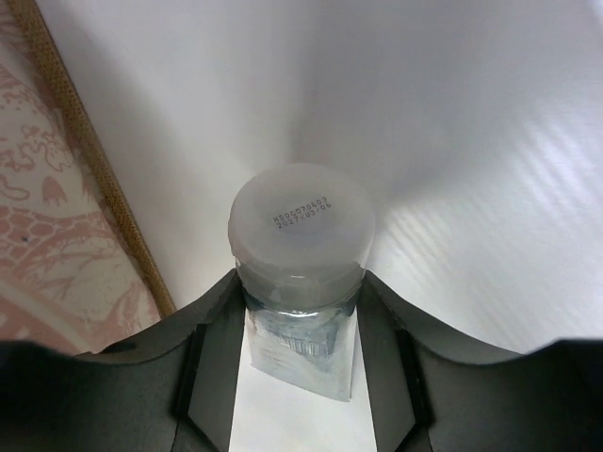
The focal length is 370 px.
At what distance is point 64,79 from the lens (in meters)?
0.189

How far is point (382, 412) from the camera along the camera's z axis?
0.323 feet

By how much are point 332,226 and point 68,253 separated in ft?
0.435

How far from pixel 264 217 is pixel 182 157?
9.6cm

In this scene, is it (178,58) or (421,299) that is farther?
(421,299)

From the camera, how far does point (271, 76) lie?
0.149 metres

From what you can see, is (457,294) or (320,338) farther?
(457,294)

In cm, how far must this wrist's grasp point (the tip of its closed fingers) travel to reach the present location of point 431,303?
7.5

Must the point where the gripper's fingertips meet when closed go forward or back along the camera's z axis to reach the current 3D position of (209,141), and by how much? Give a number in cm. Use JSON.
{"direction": "forward", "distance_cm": 3.0}

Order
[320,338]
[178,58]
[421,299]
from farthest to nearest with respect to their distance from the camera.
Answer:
[421,299] → [178,58] → [320,338]

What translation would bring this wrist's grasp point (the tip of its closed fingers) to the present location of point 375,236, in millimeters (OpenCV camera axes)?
(35, -16, 24)

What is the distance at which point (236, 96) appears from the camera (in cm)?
16.0

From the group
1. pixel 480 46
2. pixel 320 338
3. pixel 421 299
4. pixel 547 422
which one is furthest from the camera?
pixel 421 299

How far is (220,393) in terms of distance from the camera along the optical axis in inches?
3.98

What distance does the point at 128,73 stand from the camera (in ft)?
0.574

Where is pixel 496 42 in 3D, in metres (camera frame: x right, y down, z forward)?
(0.060, -0.059, 0.114)

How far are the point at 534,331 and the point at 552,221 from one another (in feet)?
0.198

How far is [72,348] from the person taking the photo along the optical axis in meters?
0.160

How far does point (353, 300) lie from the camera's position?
134mm

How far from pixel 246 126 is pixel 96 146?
101 mm

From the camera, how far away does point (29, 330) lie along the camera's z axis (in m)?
0.147

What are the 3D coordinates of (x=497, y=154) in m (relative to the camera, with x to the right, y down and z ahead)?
(0.070, -0.027, 0.133)

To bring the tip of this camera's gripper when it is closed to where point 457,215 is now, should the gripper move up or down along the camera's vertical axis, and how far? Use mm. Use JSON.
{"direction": "up", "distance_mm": 25}

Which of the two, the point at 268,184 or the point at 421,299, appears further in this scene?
the point at 421,299

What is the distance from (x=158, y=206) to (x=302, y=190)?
0.427 feet

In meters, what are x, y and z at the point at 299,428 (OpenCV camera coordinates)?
(-0.005, 0.172, 0.317)

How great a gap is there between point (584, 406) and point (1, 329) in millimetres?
180
